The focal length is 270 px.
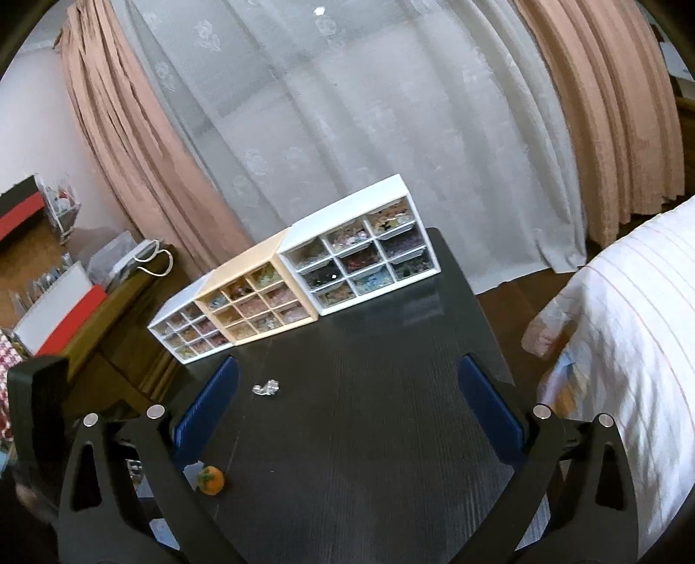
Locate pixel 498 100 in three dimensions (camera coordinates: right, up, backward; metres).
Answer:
(0.461, 0.552, -0.590)

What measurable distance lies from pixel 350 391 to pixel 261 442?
0.116 meters

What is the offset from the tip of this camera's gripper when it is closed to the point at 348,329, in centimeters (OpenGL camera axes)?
(-0.1, -2.6, -20.7)

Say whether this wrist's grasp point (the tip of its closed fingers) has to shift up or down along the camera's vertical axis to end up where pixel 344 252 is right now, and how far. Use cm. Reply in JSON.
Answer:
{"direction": "up", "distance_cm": 7.1}

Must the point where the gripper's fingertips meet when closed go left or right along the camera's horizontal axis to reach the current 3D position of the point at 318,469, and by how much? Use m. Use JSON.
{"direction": "left", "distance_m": 0.027}

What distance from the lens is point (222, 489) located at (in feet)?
0.654

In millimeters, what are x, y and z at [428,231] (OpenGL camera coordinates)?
(137, 82, -437)

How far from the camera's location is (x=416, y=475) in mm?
153

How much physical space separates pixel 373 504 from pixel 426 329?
18.0 cm

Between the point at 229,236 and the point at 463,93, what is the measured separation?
34.40 inches

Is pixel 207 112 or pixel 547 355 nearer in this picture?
pixel 547 355

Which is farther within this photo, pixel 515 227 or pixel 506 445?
pixel 515 227

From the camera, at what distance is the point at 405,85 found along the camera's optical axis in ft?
2.029

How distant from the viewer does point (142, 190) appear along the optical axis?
2.136ft

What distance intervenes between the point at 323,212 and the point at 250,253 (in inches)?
5.34

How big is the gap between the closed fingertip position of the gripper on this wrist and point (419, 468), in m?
0.118

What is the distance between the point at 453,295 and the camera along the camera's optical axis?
0.948 feet

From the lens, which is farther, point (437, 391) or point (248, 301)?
point (248, 301)

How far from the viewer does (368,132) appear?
27.76 inches

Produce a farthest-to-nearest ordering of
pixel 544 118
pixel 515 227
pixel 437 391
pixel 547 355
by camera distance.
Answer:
pixel 515 227, pixel 544 118, pixel 547 355, pixel 437 391

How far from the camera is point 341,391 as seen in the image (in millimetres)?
257

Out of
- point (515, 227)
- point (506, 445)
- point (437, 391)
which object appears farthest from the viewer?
point (515, 227)

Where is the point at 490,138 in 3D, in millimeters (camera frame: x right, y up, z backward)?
(442, 440, -662)

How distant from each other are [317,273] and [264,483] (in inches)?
10.41

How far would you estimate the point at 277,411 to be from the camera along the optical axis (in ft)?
0.887

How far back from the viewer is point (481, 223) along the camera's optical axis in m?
0.831

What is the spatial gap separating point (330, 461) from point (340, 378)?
0.095m
